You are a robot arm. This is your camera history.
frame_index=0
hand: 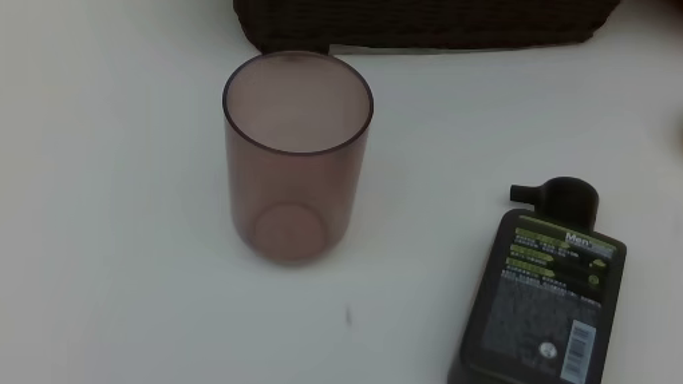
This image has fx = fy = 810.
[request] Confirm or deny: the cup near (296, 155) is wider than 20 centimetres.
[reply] no
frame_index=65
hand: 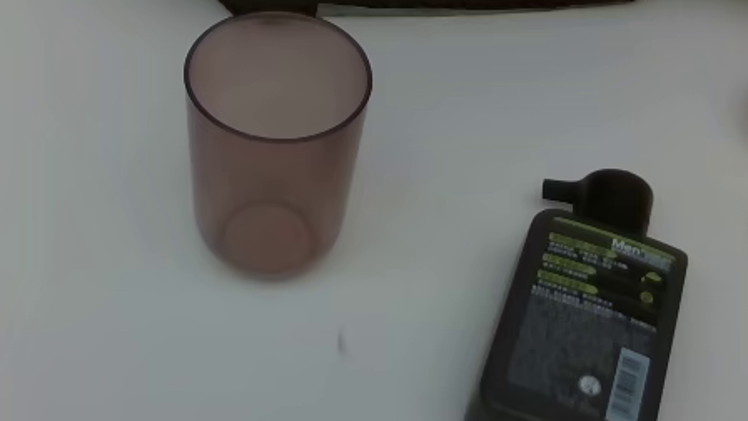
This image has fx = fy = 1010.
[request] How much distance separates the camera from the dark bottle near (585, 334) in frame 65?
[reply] 39 centimetres
